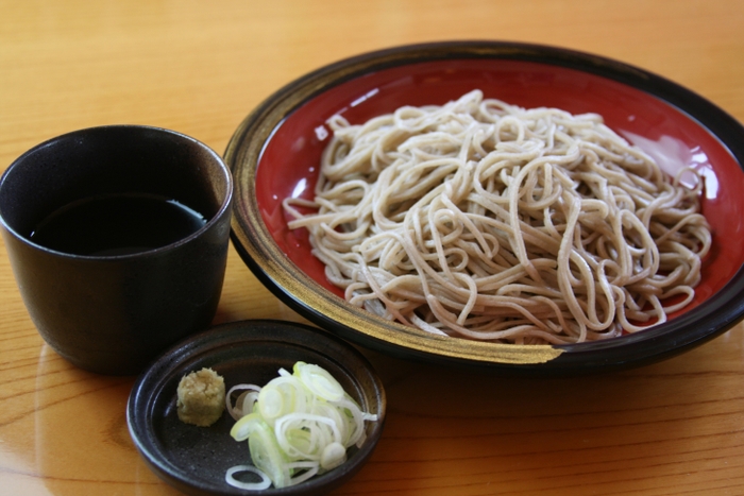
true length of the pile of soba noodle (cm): 17.4
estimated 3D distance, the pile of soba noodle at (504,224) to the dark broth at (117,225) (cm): 15.2
